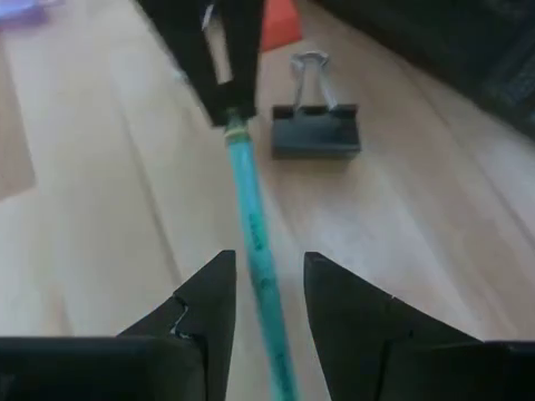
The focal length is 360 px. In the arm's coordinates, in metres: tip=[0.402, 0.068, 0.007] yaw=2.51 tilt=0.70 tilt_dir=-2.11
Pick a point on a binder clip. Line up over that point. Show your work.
Binder clip: pixel (314, 126)
Going straight down, the gripper lands at: (271, 263)
Error right in the image ~ 0.018 m
Error up in the image ~ 0.053 m
Image right, in the arm's axes = (cos(yaw), sin(yaw)) = (cos(2.51), sin(2.51)) = (-0.807, 0.590)
Image up, in the arm's axes = (-sin(yaw), cos(yaw)) = (-0.590, -0.807)
Move = error right * image right + error up * image up = 0.018 * (-0.807, 0.590) + 0.053 * (-0.590, -0.807) = (-0.046, -0.032) m
New position = tip + move = (0.402, 0.068) + (-0.046, -0.032) = (0.356, 0.036) m
Distance to move = sqrt((-0.046)**2 + (-0.032)**2) = 0.056 m
Lined up before moving (within 0.02 m)? 0.056 >= 0.02, so no
